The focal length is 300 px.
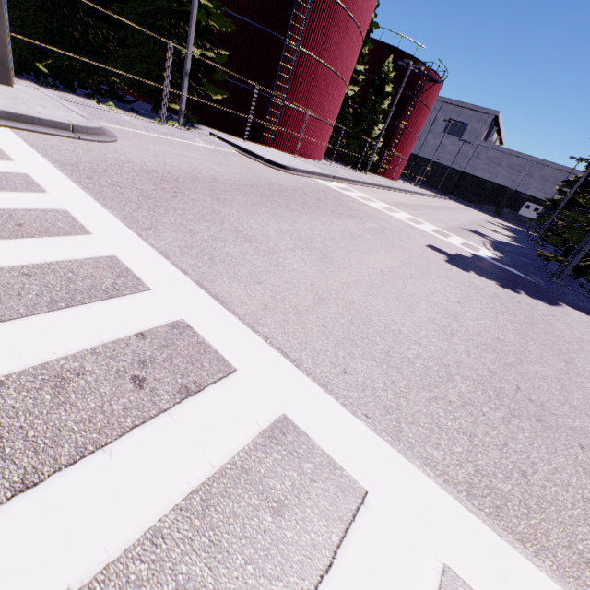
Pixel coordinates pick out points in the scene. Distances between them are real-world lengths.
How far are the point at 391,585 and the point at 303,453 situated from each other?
0.86 meters

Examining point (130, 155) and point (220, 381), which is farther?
point (130, 155)

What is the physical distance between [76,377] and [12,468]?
2.11 ft

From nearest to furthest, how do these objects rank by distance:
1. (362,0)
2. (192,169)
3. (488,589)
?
(488,589), (192,169), (362,0)

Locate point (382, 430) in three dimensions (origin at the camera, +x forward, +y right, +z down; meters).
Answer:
(2.63, 0.78, 1.21)

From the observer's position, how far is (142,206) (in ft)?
16.9

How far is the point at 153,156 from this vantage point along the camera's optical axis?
27.8 feet

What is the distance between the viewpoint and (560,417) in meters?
3.78

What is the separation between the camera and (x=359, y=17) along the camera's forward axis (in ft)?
67.2

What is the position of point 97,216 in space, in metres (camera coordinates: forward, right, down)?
(4.30, -2.88, -1.15)

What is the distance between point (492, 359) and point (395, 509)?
3426 mm

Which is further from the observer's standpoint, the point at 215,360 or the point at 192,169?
the point at 192,169

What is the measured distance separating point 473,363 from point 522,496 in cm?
195

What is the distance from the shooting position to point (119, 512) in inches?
61.9

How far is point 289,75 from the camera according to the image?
19344mm

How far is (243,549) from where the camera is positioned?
5.28 ft

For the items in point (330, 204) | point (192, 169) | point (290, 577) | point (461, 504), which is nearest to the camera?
point (290, 577)

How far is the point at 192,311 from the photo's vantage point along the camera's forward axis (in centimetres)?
318

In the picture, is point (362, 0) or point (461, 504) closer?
point (461, 504)

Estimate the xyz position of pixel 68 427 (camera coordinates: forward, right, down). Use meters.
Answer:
(1.84, -1.41, 0.82)

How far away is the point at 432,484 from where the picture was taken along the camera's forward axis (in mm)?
2338

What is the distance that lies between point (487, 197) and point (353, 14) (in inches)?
2164

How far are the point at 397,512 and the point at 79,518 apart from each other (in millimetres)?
1934
